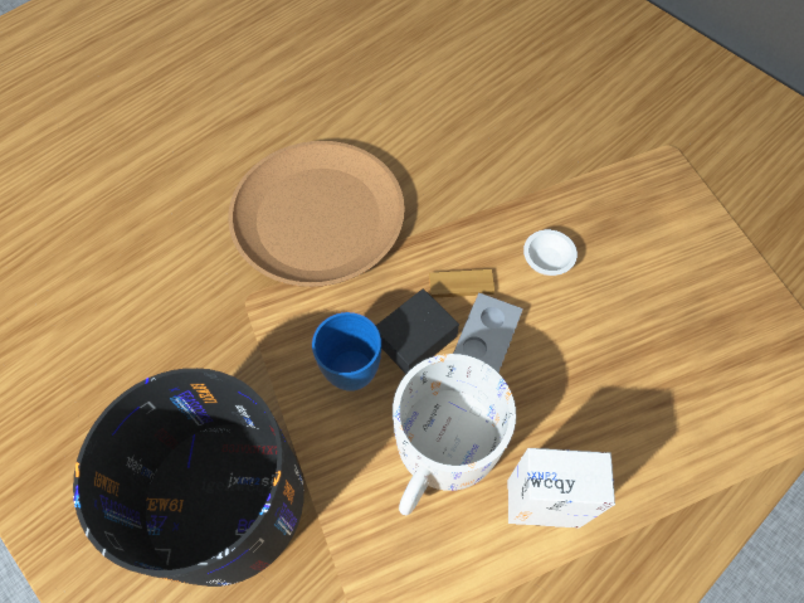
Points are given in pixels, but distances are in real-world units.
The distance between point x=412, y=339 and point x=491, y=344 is 7 centimetres.
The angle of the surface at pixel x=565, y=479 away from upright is 90 degrees.
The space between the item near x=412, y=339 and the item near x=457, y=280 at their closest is 1 centimetre.
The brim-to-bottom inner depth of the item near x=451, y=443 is 7 centimetres.
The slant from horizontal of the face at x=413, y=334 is 0 degrees.
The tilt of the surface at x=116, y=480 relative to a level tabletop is 89 degrees.
